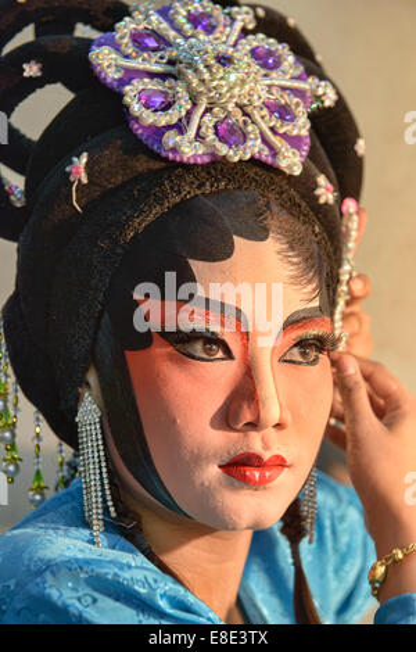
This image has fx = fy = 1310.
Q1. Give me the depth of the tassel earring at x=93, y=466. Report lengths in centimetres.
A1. roughly 77.5 centimetres

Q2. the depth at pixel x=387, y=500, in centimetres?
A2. roughly 82.8 centimetres

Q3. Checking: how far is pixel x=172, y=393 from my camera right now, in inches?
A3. roughly 29.2 inches

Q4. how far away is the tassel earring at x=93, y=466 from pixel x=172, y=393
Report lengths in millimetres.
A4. roughly 74 millimetres

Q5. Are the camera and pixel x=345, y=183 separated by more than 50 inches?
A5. no

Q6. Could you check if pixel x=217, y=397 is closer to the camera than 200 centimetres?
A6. yes

